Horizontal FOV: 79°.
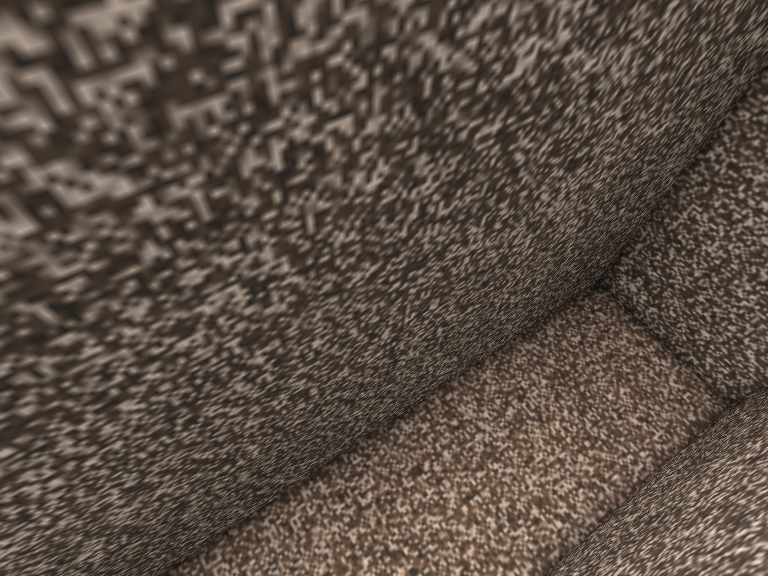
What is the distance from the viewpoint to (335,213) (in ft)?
1.07

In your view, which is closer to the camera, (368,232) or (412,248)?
(368,232)

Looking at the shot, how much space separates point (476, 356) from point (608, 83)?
59.4cm

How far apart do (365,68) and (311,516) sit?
0.76 m

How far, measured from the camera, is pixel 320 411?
24.28 inches

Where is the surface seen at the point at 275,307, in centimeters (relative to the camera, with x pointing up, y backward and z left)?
(-1.5, -36.9, 8.5)

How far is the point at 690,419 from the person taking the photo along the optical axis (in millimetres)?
926

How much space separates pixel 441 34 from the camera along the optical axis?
0.861 feet

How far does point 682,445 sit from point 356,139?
0.93 metres

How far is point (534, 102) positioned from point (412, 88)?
138 millimetres

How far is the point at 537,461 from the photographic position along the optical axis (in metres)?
0.87

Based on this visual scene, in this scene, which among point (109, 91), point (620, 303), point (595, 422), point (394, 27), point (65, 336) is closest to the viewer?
point (109, 91)

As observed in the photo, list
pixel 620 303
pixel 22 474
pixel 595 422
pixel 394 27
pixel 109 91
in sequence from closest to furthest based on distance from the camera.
pixel 109 91, pixel 394 27, pixel 22 474, pixel 595 422, pixel 620 303

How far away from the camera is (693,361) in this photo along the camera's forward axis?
96.8 centimetres

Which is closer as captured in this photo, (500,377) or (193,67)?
(193,67)

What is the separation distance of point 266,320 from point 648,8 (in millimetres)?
386

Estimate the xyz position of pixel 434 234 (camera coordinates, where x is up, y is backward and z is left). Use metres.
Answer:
(0.050, -0.435, -0.047)

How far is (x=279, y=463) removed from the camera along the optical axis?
68.1cm

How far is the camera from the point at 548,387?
3.116ft

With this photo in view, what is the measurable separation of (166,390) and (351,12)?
297 mm

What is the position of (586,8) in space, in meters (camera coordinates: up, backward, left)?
(0.191, -0.321, -0.138)

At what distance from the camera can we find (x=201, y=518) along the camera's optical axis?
2.155 feet
